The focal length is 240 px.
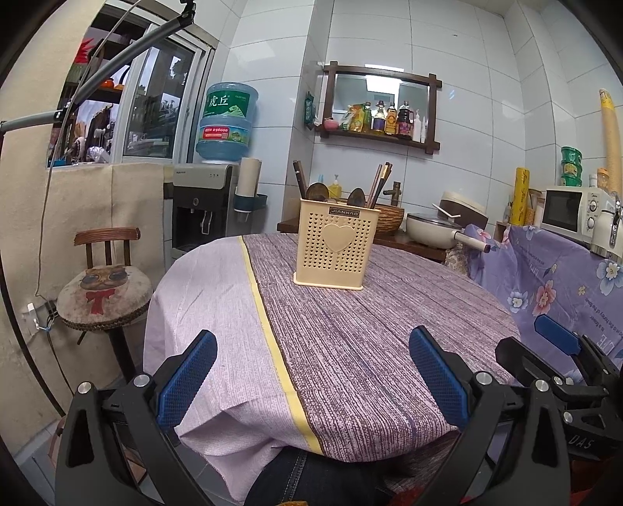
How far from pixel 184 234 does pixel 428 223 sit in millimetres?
1129

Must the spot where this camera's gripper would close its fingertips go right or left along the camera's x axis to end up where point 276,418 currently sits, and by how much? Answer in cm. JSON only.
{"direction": "left", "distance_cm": 3.0}

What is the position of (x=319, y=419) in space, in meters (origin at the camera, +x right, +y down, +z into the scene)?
(0.006, 0.131, 0.167)

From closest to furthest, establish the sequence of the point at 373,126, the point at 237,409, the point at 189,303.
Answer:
the point at 237,409
the point at 189,303
the point at 373,126

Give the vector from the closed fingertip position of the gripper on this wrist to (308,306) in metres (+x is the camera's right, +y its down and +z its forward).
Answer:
(-0.005, 0.034, 0.229)

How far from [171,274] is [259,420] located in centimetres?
32.9

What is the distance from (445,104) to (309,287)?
1518 millimetres

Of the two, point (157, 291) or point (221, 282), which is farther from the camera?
point (221, 282)

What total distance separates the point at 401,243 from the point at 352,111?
0.871m

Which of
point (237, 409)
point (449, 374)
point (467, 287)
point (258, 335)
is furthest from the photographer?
point (467, 287)

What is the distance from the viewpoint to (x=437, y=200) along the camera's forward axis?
1300mm

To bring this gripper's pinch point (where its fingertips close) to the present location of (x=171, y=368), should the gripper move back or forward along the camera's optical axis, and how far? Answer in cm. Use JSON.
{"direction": "back", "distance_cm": 5.7}

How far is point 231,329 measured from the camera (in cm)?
27.4

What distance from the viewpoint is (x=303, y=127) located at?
1.152 metres

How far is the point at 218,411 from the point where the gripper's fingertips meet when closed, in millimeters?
135

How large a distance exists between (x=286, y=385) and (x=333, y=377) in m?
0.049

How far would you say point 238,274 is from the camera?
43.9 centimetres

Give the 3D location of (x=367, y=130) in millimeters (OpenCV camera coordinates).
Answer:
(323, -772, 1232)

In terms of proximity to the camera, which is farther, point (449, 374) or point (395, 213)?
point (395, 213)

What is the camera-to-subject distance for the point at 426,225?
0.948 meters

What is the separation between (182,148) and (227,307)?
1088 millimetres

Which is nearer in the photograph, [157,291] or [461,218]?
[157,291]

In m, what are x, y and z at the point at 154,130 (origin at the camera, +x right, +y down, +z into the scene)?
(-0.756, -0.624, 0.829)

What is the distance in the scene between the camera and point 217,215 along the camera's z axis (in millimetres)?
942

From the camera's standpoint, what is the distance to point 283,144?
106.3cm

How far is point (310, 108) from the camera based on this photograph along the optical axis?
1.087m

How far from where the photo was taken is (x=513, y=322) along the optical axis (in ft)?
1.165
